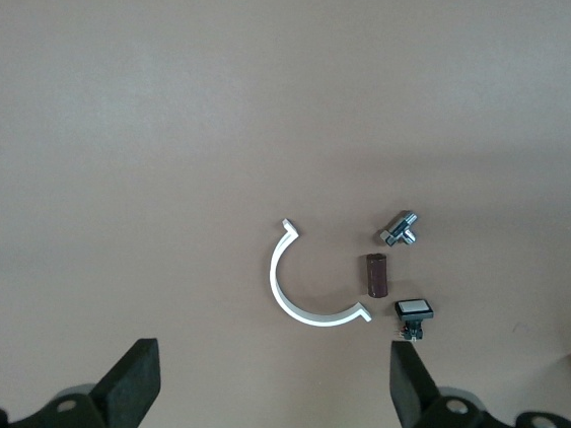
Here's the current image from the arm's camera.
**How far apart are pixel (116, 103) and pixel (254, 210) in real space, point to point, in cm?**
approx. 24.0 centimetres

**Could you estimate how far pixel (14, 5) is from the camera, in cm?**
approx. 52.2 centimetres

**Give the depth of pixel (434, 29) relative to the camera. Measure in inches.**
approx. 20.5 inches

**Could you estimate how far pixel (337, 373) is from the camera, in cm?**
approx. 63.5 centimetres

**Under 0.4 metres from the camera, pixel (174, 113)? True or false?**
false

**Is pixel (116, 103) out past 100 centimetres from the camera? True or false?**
false

